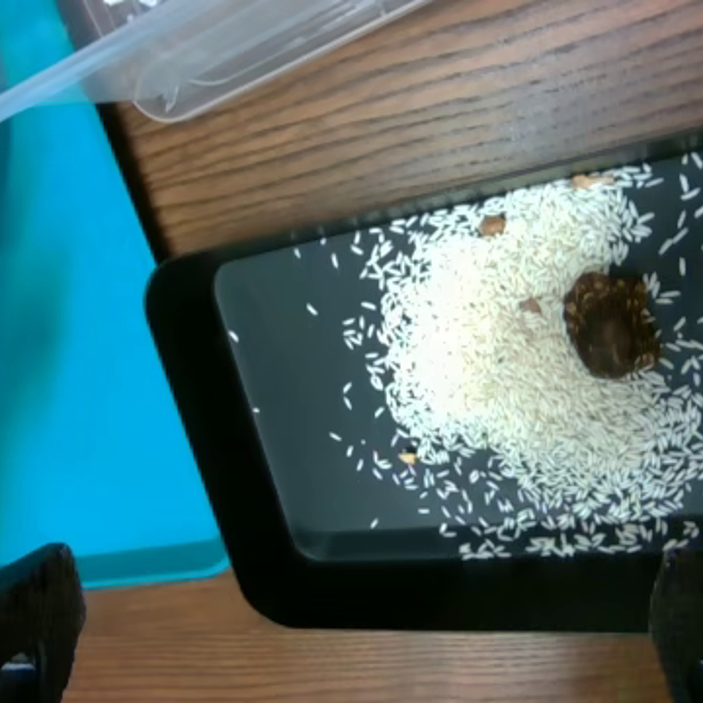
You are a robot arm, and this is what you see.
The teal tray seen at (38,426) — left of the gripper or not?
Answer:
yes
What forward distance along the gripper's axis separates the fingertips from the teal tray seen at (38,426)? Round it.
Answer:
About 25 cm along the axis.
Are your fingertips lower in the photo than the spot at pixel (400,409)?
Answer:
Yes.
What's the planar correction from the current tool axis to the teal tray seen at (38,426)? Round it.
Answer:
Move the gripper 20 cm left and 13 cm down.
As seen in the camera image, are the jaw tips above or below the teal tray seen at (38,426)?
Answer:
In the camera image, the jaw tips are below the teal tray seen at (38,426).
